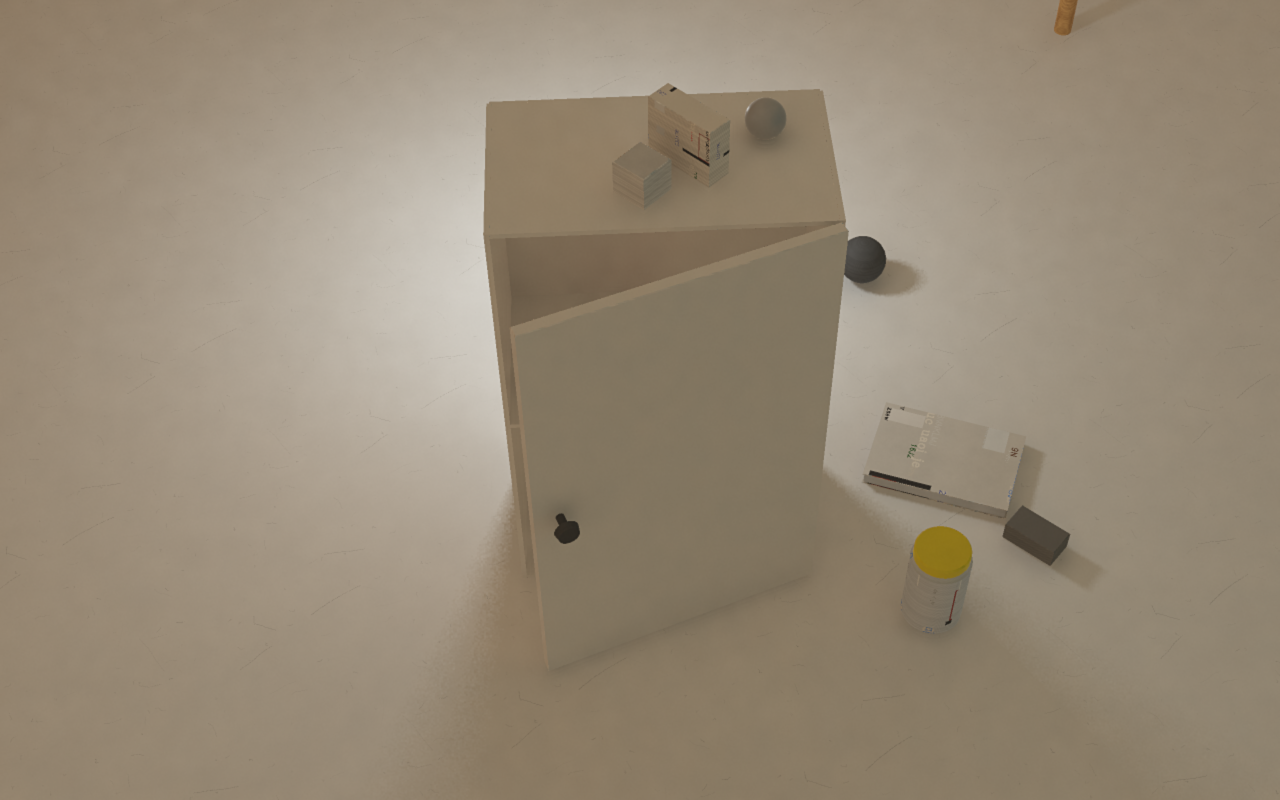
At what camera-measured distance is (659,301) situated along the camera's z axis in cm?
161.2

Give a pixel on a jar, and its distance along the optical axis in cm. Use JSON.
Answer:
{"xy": [936, 579], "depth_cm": 195.1}

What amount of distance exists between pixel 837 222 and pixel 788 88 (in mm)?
1089

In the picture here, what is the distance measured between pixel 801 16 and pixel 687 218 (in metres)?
1.26

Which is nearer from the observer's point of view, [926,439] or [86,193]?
[926,439]

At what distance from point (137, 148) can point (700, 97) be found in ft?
3.91

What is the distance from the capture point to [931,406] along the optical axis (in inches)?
89.24

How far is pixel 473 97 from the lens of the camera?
8.848ft

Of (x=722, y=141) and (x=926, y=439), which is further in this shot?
(x=926, y=439)

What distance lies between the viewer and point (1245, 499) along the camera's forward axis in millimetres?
2159

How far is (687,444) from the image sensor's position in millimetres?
1794

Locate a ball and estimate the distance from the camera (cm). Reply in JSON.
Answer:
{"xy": [864, 259], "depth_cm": 236.8}

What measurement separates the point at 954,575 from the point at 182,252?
122.8cm

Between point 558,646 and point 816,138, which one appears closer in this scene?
point 816,138

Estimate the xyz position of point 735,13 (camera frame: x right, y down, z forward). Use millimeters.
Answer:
(159, -643, 2829)

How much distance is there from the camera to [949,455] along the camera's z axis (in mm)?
2189

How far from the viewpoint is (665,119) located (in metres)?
1.68

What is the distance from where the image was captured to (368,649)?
2.03 meters

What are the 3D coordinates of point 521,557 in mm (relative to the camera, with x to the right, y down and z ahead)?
(-144, 191, 2062)
